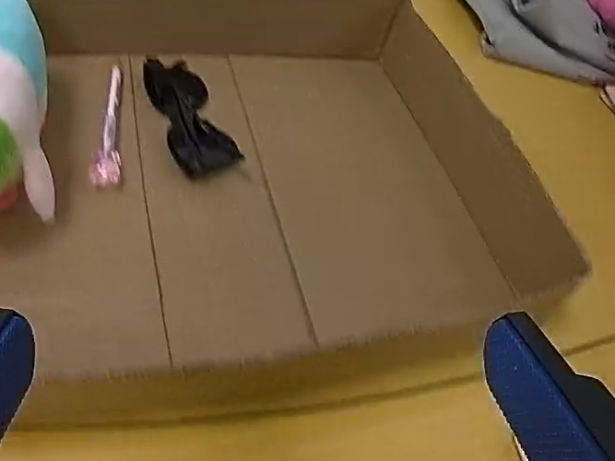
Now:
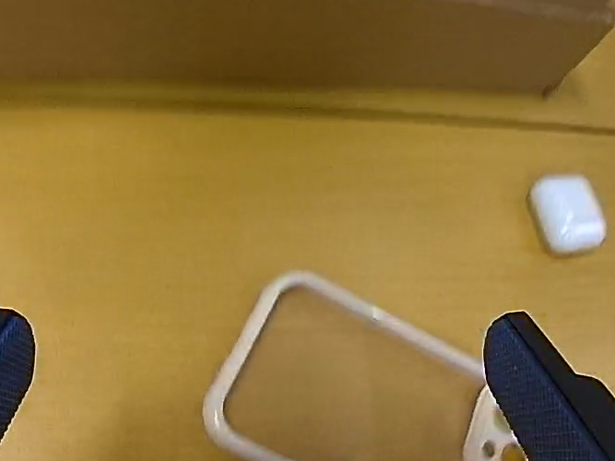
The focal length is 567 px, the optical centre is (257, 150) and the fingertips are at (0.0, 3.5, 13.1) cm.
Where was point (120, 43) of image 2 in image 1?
[168, 393]
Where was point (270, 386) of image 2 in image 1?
out of view
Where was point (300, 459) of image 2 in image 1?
out of view
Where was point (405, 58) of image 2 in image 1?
[406, 359]
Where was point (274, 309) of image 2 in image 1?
out of view
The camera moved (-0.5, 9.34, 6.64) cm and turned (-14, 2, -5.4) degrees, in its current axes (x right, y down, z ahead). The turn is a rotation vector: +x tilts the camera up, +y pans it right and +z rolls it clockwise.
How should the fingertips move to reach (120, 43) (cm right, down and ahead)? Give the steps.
Match in image 1: (168, 393)
Lens distortion: too large to triangulate
Estimated depth ≈ 21.6 cm
Right of the camera ≈ -5.4 cm
Down from the camera ≈ -4.2 cm
Offset = (right, down, depth) − fingertips = (-5.4, -4.2, 21.6) − (0.0, 3.5, 13.1) = (-5.4, -7.7, 8.5) cm
Between the fingers? no
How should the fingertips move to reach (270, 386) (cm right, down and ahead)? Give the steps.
Match in image 1: out of view, so can't triangulate
Estimated depth ≈ 19.4 cm
Right of the camera ≈ 0.5 cm
Down from the camera ≈ 8.6 cm
Offset = (right, down, depth) − fingertips = (0.5, 8.6, 19.4) − (0.0, 3.5, 13.1) = (0.5, 5.1, 6.3) cm
Between the fingers? no
